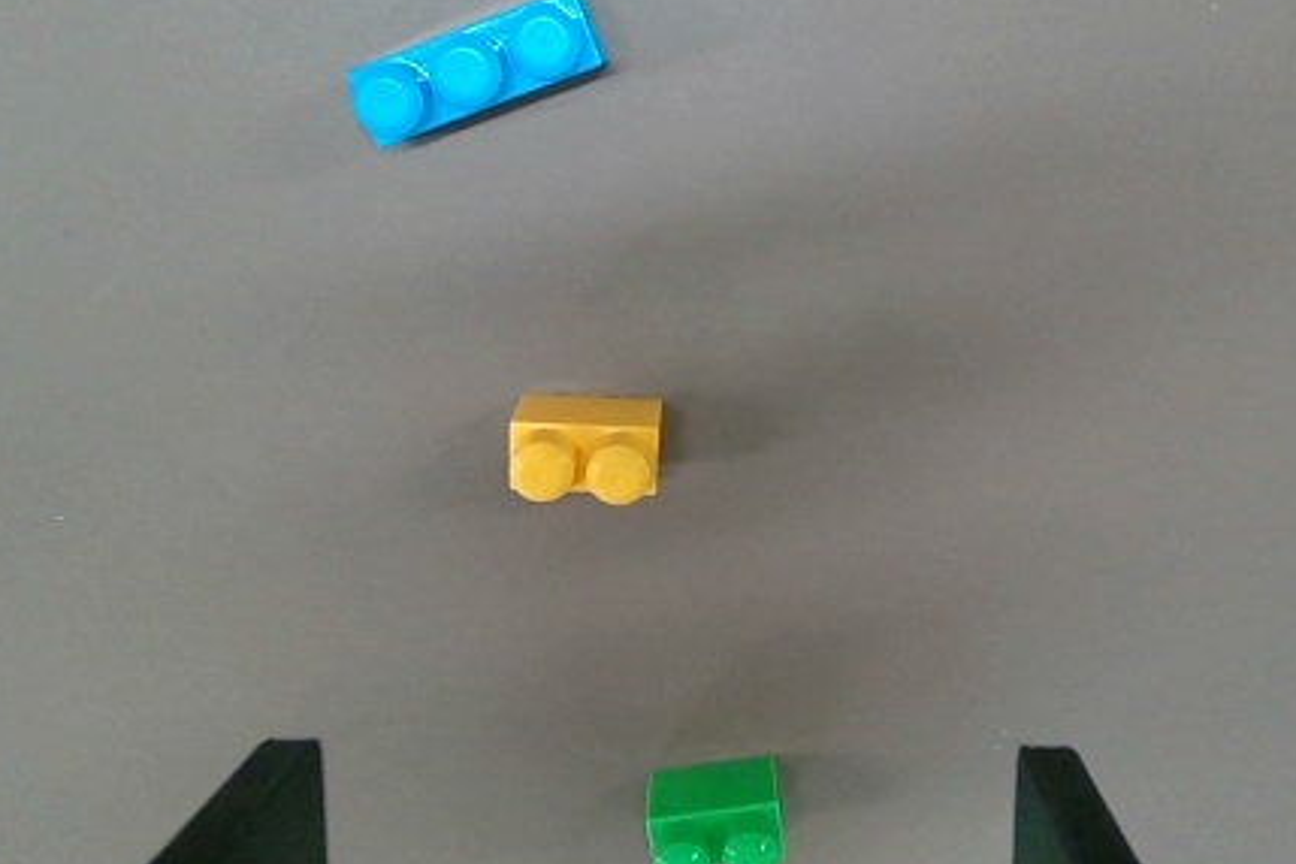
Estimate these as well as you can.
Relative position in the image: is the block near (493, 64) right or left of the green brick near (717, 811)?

left

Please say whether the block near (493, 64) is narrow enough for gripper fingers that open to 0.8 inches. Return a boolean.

false

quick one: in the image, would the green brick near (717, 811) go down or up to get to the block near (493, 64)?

up

